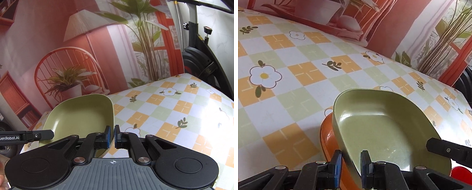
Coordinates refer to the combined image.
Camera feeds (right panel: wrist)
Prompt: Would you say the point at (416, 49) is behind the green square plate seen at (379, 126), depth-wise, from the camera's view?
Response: yes

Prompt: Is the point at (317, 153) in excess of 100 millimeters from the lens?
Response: yes

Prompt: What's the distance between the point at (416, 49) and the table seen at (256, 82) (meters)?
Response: 0.562 meters

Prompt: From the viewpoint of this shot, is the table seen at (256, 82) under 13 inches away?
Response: yes

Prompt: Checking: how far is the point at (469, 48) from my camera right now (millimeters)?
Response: 658 millimeters

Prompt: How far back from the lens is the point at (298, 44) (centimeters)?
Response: 35.7 centimeters

